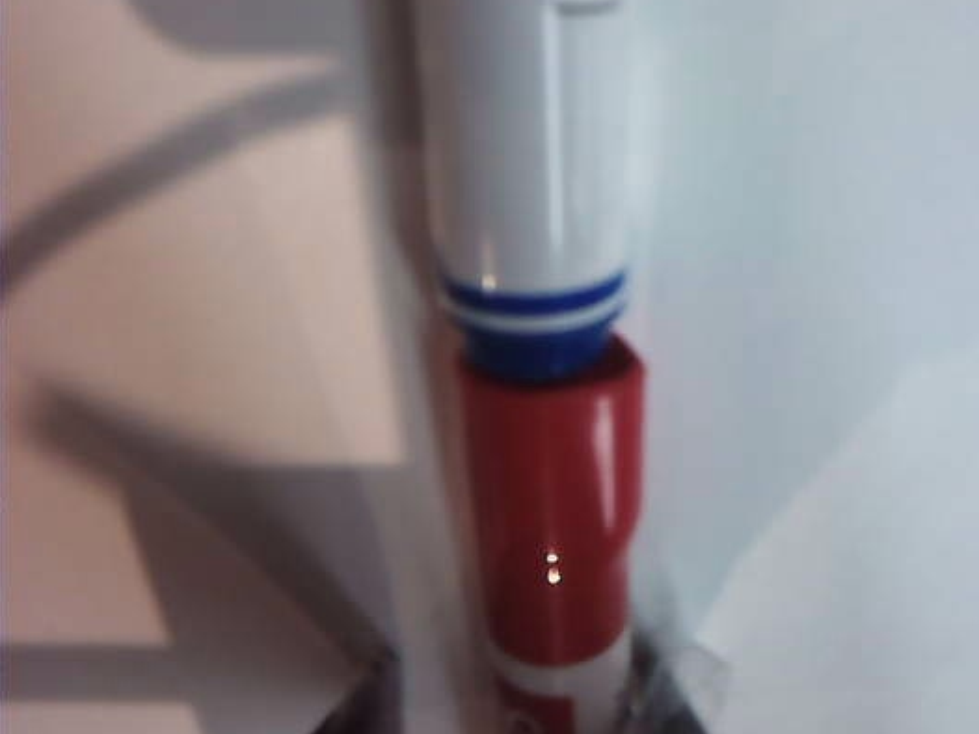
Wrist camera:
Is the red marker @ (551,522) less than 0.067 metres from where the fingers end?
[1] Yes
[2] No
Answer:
1
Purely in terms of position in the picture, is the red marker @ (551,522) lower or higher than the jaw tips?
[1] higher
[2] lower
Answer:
1
